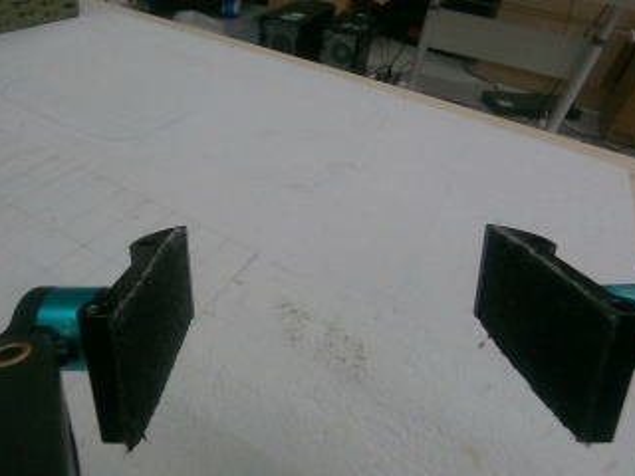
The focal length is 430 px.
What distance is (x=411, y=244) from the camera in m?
0.26

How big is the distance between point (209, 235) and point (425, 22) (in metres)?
1.76

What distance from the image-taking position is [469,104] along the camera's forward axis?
83.70 inches

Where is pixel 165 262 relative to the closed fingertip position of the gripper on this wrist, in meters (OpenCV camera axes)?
(-0.033, -0.003, -0.026)

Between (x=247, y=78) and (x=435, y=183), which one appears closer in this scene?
(x=435, y=183)

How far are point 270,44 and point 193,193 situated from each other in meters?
1.57

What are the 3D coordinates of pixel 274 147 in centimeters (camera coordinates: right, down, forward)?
(-3.2, -6.7, 31.6)

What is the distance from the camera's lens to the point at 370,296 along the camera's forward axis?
0.721 ft

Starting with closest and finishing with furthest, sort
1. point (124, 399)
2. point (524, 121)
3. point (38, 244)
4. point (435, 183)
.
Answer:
point (124, 399), point (38, 244), point (435, 183), point (524, 121)

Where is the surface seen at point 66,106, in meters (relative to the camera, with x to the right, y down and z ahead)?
(-0.197, -0.104, 0.323)

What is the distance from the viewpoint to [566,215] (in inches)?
11.85

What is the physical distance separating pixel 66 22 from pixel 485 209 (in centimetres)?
48.6

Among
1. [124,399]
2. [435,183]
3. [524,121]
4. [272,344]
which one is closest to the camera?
[124,399]

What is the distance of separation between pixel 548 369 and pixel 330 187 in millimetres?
216

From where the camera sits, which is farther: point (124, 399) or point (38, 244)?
point (38, 244)

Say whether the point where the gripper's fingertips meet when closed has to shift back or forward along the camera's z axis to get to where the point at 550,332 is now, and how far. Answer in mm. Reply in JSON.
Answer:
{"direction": "back", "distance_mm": 32}

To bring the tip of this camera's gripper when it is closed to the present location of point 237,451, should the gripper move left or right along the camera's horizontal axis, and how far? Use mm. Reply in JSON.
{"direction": "left", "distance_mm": 30}

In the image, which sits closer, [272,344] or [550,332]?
[550,332]

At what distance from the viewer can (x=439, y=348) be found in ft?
0.66

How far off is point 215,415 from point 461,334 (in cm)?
12.0

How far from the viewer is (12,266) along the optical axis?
19.9 centimetres

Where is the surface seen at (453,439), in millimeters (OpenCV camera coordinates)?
(52, 78, 170)

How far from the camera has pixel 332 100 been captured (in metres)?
0.39

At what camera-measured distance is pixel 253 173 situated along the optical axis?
287 mm

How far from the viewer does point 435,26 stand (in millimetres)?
1696

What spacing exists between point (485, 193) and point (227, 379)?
223mm

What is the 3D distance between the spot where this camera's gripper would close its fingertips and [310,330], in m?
0.09
